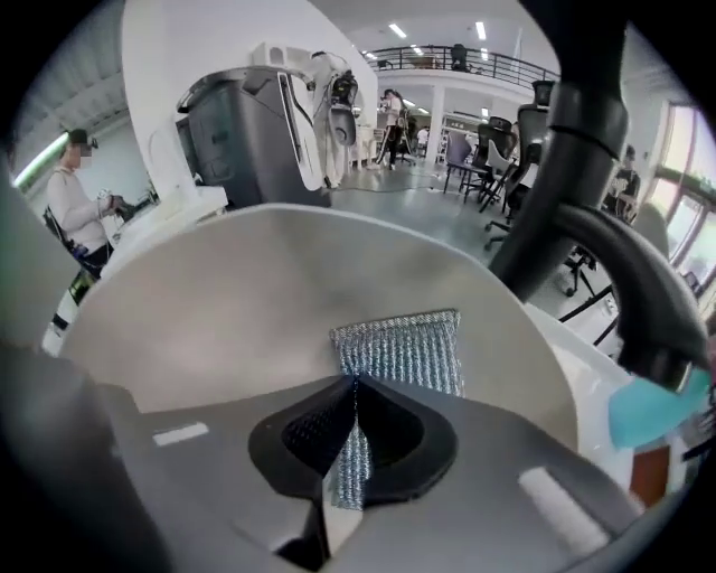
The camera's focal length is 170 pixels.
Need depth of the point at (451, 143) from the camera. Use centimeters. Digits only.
149.2
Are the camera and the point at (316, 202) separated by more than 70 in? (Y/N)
N
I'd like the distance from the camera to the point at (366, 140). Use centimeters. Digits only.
249.2
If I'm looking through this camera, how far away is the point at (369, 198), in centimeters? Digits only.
166.5
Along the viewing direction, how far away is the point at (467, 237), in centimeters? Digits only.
118.3
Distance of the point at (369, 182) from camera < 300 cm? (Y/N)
Y
